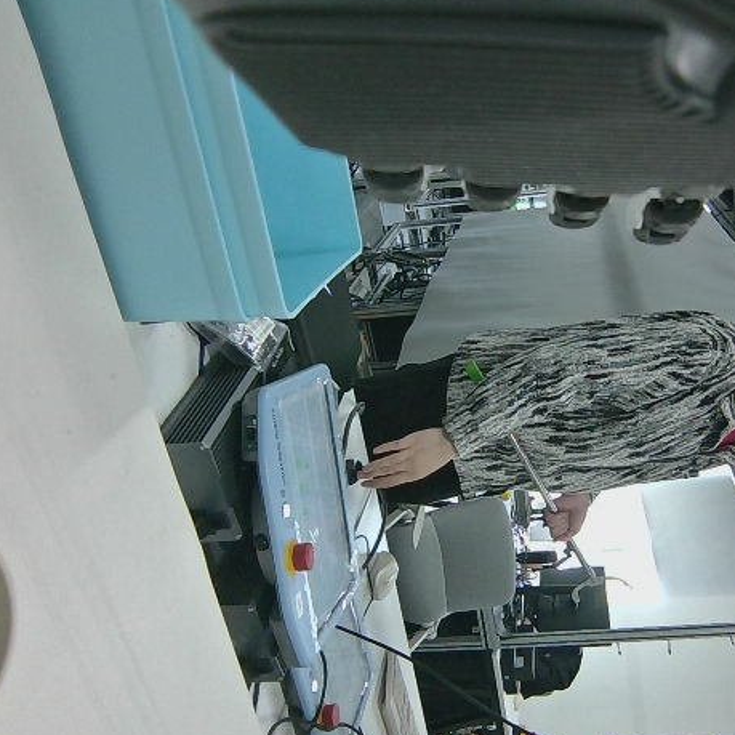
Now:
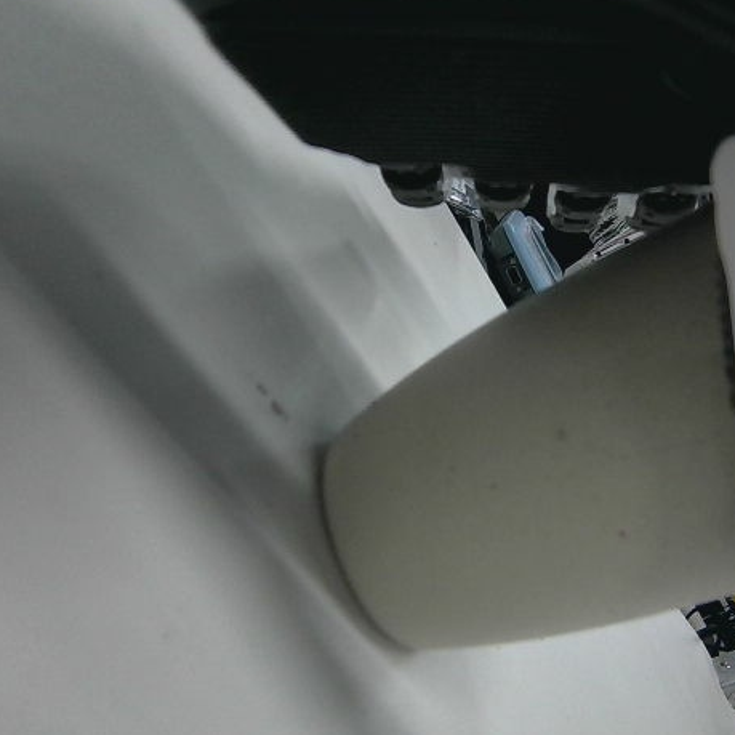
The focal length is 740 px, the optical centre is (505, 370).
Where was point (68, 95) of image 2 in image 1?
out of view
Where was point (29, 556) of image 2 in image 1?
out of view
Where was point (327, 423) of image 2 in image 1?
out of view
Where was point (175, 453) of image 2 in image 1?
out of view
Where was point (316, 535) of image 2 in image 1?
out of view
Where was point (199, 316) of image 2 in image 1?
out of view
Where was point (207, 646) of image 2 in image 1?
out of view
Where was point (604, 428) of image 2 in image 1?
out of view
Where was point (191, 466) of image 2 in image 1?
out of view
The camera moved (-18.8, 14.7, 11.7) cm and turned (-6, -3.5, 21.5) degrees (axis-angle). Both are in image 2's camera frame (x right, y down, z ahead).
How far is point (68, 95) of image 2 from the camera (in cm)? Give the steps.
In image 1: out of view, so can't triangulate
Estimated depth ≈ 13.6 cm
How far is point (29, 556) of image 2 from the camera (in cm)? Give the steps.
In image 1: out of view, so can't triangulate
Estimated depth ≈ 8.8 cm
